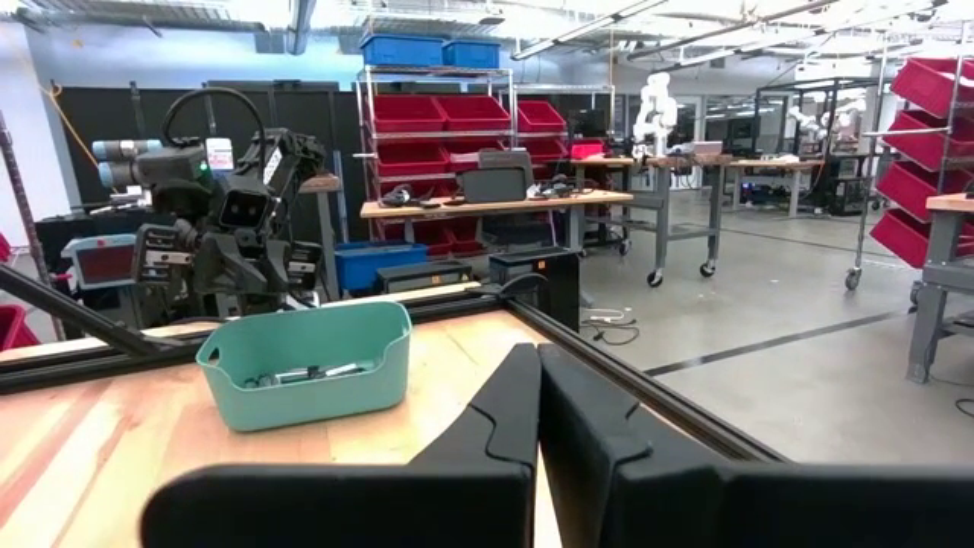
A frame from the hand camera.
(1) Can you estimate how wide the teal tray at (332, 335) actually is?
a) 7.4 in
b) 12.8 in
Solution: a) 7.4 in
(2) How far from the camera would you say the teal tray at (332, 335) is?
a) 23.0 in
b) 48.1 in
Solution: a) 23.0 in
